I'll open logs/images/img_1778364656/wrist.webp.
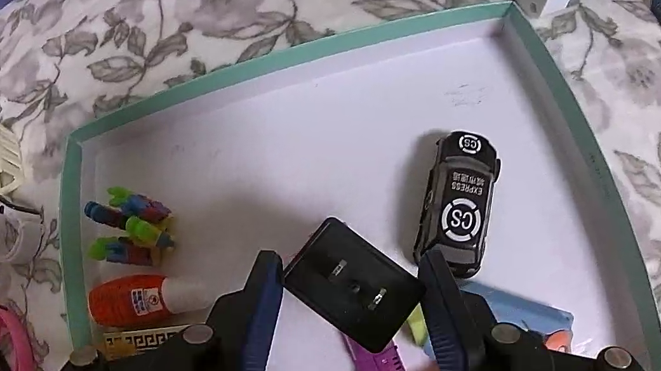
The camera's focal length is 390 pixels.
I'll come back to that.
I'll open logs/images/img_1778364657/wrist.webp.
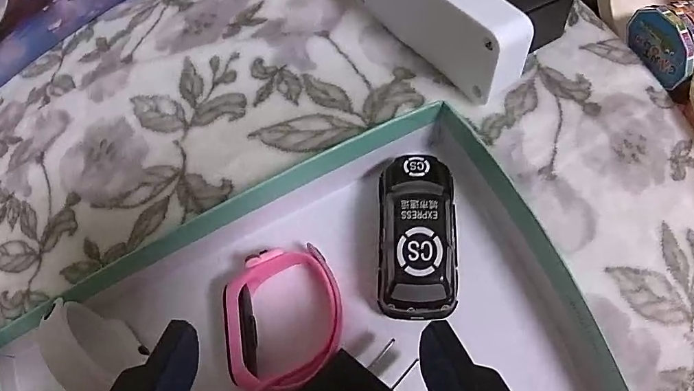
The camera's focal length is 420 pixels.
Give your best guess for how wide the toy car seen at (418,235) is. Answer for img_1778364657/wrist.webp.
Probably around 3.1 centimetres.
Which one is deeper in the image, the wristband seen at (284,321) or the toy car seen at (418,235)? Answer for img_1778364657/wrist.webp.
Probably the wristband.
